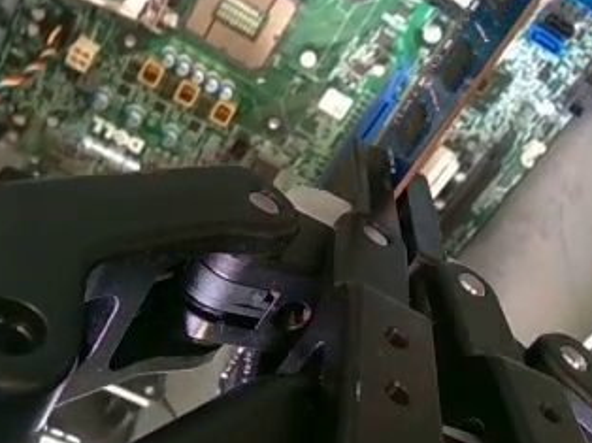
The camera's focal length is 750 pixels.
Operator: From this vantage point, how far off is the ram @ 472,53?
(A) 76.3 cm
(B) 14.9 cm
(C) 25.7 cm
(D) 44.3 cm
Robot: B
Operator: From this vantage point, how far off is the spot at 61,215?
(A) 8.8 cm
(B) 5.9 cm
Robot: A
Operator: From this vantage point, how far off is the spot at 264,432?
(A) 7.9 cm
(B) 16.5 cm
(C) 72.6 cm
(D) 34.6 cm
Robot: A
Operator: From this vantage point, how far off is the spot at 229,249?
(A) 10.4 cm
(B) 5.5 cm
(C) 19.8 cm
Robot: A
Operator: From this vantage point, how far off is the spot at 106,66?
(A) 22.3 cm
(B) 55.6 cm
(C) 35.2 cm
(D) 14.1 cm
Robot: C
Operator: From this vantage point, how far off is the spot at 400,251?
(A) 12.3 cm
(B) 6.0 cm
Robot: A
